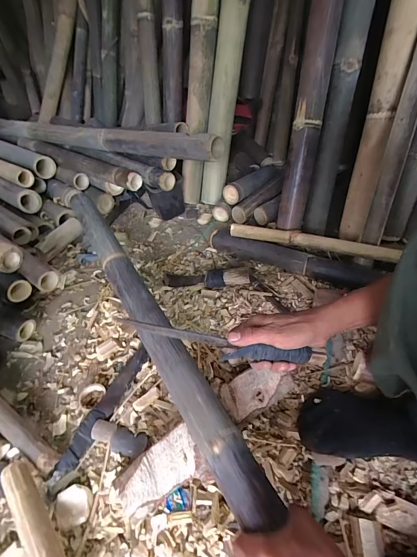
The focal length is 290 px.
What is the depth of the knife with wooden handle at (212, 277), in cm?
74.5
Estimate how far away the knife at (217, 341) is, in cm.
40.9
